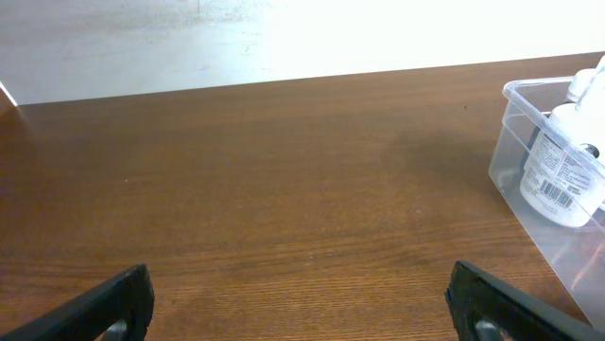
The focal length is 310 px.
From the jaws, how far left or right is the white bottle at (557,175)? Roughly is fine. Tell me briefly.
199 mm right, approximately.
Give the along-axis distance from the fingertip plane to the white bottle at (557,175). Roughly is fine. Tell me briefly.
141 mm more.
